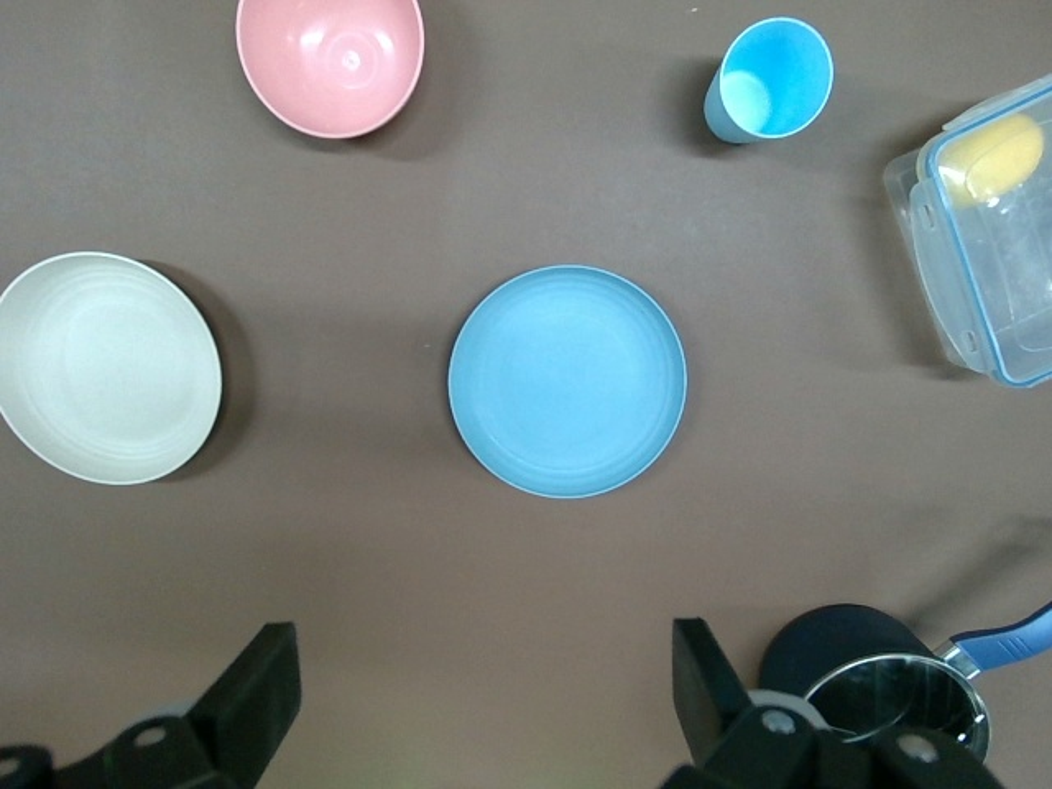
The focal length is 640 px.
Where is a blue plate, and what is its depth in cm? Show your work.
Pixel: (567, 369)
Opposite edges: (449, 381), (686, 381)
Span in the image = 686 − 449 = 237 px
Actual span ≈ 20.4 cm
Depth = focal length × actual span / span in the image = 640 × 20.4 / 237 = 55.1 cm
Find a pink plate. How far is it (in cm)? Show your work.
Pixel: (331, 64)
Opposite edges: (244, 69), (419, 69)
Span in the image = 419 − 244 = 175 px
Actual span ≈ 12.8 cm
Depth = focal length × actual span / span in the image = 640 × 12.8 / 175 = 46.8 cm
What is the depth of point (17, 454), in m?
0.573
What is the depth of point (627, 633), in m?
0.604
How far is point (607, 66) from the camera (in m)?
0.505
